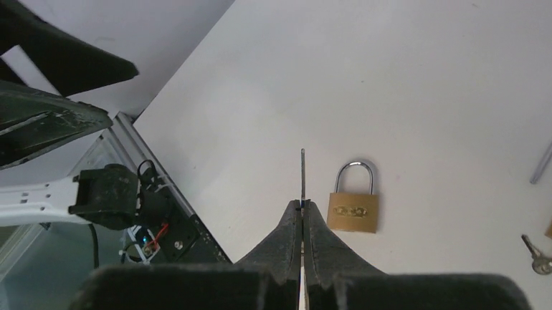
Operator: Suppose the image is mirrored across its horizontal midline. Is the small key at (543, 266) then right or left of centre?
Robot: right
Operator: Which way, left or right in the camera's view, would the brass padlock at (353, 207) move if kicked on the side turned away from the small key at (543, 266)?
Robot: right
